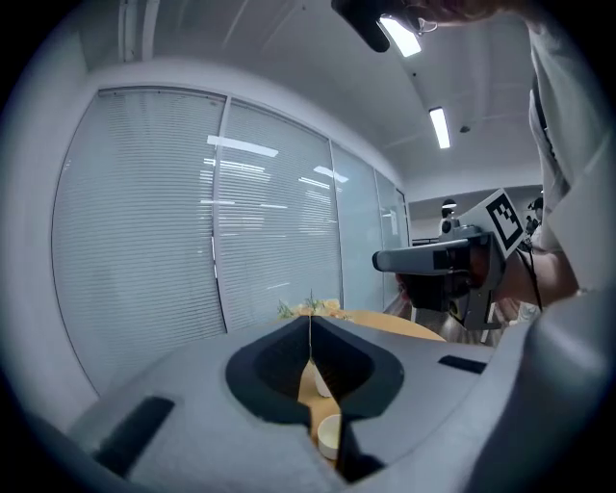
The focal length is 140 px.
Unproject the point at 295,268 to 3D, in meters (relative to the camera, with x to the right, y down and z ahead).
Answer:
(-0.104, 0.168, 1.084)

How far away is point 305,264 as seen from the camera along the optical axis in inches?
45.17

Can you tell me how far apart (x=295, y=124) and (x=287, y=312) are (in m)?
1.517

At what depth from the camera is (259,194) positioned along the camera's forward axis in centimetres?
92.5

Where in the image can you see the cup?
[329, 438]

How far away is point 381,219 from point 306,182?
1488 mm

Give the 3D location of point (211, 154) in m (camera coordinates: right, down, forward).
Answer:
(-0.606, -0.571, 0.715)

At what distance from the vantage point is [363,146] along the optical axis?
6.319 feet

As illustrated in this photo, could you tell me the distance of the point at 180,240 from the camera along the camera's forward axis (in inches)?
24.78

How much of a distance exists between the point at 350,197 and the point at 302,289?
1.144 meters

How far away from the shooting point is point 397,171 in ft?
9.742

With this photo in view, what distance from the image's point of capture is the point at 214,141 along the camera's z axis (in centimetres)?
71.6

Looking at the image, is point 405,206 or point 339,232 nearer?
point 339,232

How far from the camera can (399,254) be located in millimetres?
142

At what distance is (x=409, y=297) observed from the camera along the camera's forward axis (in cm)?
16.5

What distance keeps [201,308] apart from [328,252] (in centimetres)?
106.2

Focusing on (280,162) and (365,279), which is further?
(365,279)

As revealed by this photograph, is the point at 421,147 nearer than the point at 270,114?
No
